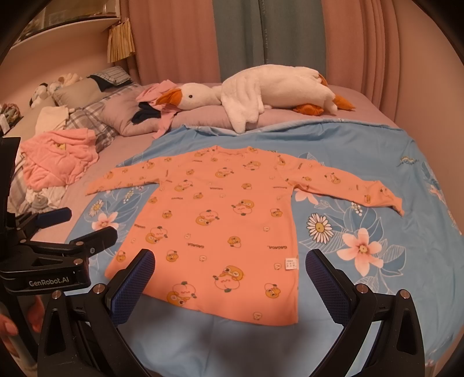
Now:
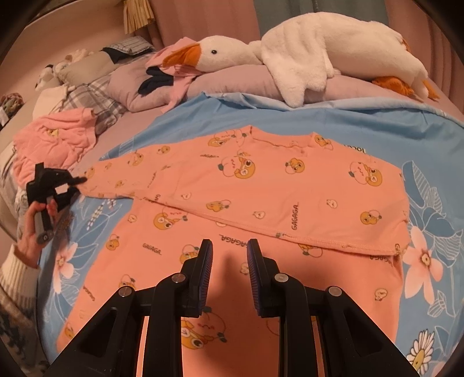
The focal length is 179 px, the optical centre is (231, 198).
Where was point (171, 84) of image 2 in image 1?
[159, 117]
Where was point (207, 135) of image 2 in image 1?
[193, 151]
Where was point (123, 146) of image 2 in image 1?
[135, 158]
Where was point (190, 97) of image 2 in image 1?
[173, 128]
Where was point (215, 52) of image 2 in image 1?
[191, 96]
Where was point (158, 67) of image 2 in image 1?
[148, 102]
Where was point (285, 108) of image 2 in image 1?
[234, 134]
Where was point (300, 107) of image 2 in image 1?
[243, 133]
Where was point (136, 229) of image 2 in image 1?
[165, 193]
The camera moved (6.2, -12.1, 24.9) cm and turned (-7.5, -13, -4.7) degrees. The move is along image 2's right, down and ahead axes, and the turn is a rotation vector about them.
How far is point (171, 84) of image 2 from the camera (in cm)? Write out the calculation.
Same point in image 1: (159, 117)
Lens distortion: too large to triangulate
Depth ≈ 49.1 cm
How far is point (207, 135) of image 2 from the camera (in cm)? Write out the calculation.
Same point in image 1: (193, 151)
Lens distortion: small
Corrected for the turn = (193, 151) rotated by (7.5, 13, 4.7) degrees = (238, 125)
Parallax in x = 238 - 207 = 31 px
Pixels from centre = 238 - 231 = 7 px
Depth = (focal length × move right - pixels from centre × move ahead) / parallax = (179 × 6.2 - 7 × 24.9) / 31 = (1109.8 - 174.3) / 31 = 935.5 / 31 = 30.2 cm
